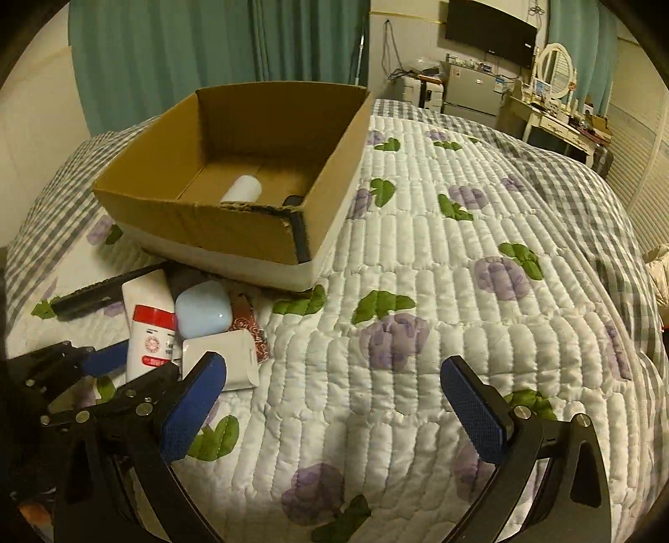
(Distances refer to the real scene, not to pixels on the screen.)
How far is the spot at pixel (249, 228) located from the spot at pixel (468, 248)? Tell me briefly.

roughly 0.172 m

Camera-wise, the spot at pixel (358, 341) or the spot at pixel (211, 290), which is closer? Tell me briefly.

the spot at pixel (358, 341)

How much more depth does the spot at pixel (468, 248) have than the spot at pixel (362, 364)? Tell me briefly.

Just about 0.041 m.

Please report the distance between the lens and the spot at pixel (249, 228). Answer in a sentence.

I'd estimate 0.135 m.

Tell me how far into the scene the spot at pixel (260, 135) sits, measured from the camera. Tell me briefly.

Maybe 0.277 m.

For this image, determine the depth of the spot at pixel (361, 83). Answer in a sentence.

It's about 1.591 m away.

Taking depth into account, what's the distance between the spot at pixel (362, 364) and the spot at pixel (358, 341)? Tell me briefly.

Around 0.015 m, point to point.

